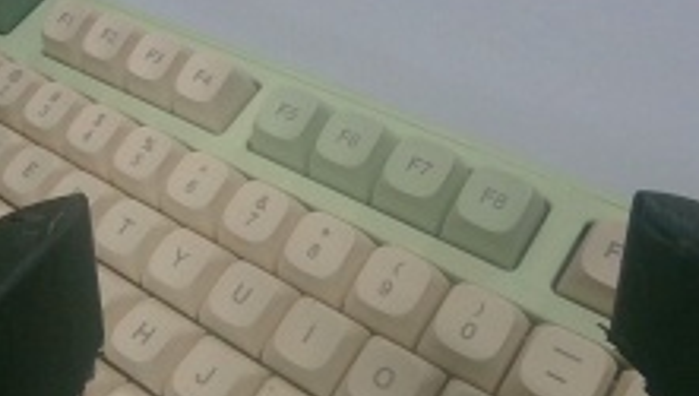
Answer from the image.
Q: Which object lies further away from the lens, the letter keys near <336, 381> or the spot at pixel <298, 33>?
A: the spot at pixel <298, 33>
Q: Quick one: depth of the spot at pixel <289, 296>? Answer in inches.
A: 6.0 inches
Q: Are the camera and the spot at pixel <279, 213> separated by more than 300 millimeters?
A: no
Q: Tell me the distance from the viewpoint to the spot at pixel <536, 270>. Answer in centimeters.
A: 15.3 centimeters
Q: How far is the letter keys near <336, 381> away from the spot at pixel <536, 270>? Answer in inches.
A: 2.0 inches
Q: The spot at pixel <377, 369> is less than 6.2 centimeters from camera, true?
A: no
